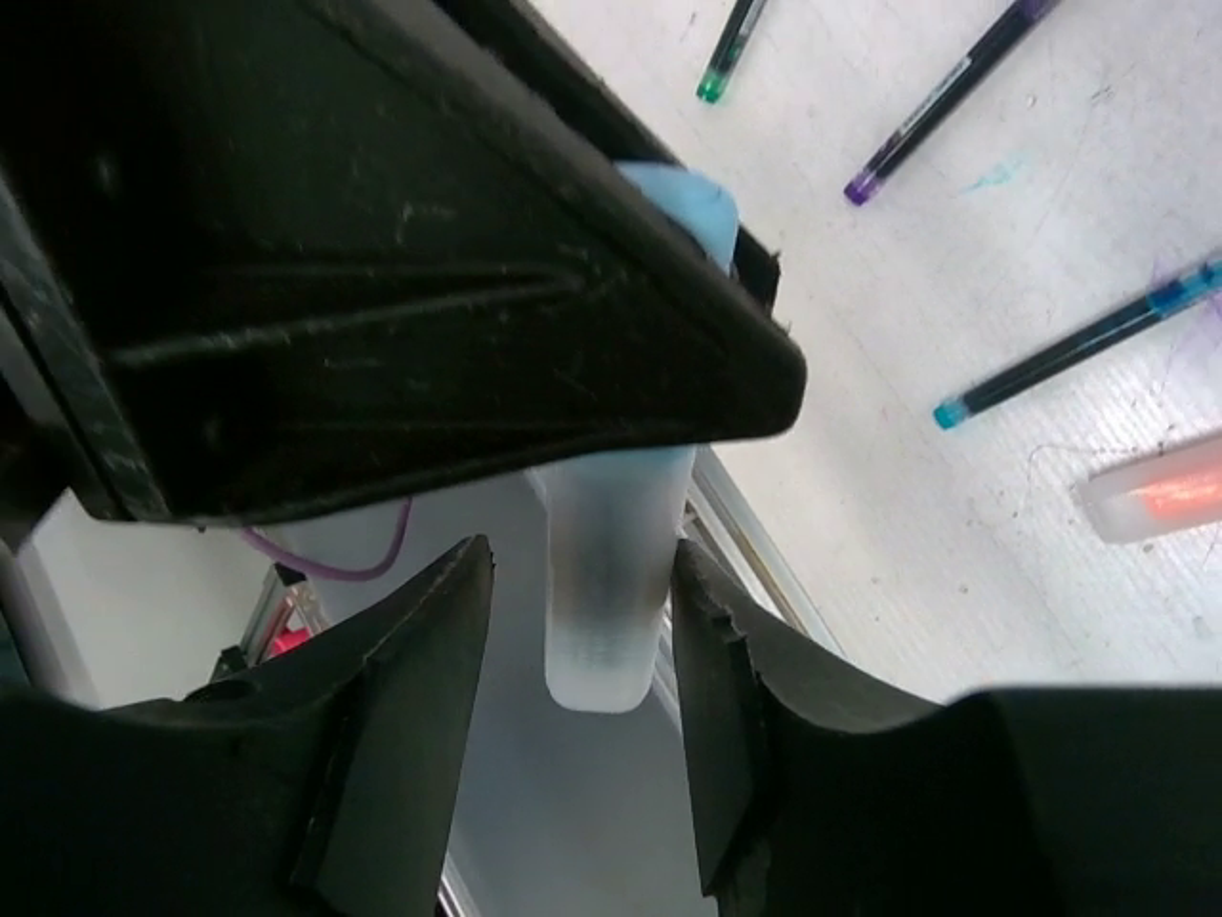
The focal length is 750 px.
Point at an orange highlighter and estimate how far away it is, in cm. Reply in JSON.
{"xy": [1159, 495], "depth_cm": 22.9}
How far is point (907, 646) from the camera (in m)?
0.321
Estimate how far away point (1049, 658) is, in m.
0.279
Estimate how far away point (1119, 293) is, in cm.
23.5
